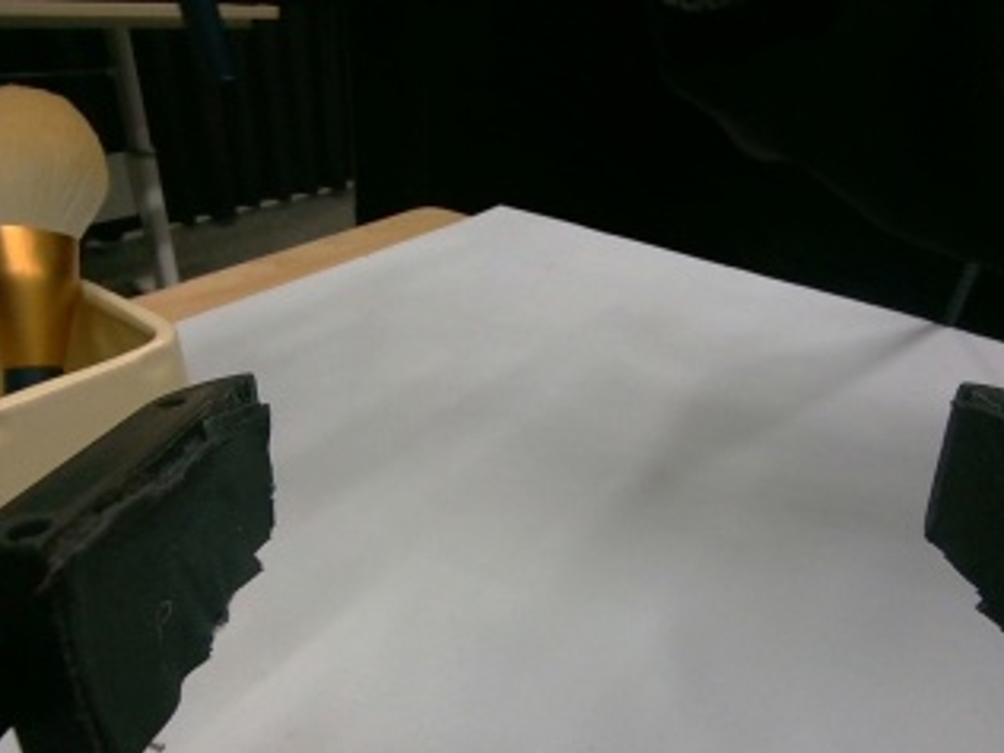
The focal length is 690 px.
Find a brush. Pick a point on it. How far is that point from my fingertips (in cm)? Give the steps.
Where the fingertips would meet: pixel (596, 421), depth ≈ 11.2 cm
Brush: pixel (27, 166), depth ≈ 22.1 cm
Ahead = object depth - fingertip depth = 22.1 - 11.2 = 10.9 cm
Right of the fingertips ≈ -17.4 cm
Down from the fingertips ≈ -7.6 cm
Distance = sqrt(ahead^2 + right^2 + down^2) = sqrt(10.9^2 + (-17.4)^2 + (-7.6)^2) = 21.9 cm
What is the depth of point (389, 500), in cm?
32.2
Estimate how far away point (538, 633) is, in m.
0.265
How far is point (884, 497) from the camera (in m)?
0.356
